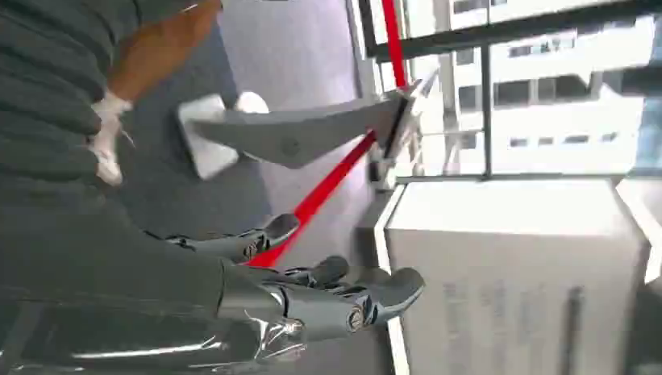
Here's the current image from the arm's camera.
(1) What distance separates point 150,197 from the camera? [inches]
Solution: 52.3in
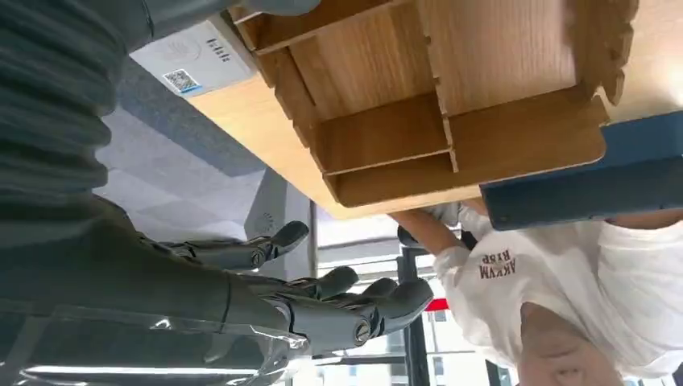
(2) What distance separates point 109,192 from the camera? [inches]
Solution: 81.5in
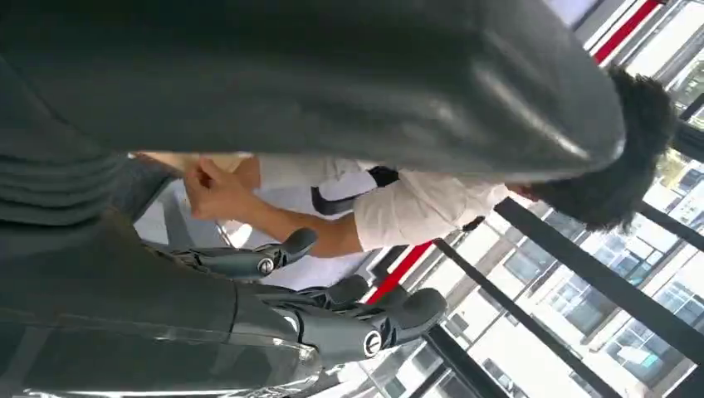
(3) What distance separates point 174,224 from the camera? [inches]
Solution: 54.5in
